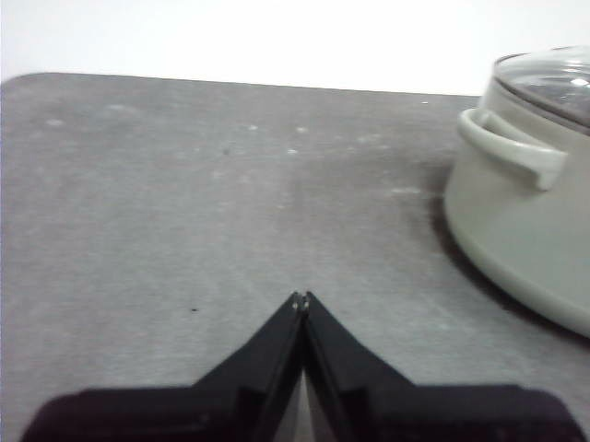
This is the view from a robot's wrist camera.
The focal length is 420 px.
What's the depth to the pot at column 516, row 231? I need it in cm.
26.8 centimeters
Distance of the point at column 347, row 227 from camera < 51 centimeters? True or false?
True
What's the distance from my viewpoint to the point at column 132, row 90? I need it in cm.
62.0 centimeters
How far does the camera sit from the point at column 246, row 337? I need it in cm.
25.8 centimeters
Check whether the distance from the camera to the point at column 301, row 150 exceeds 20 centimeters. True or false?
True
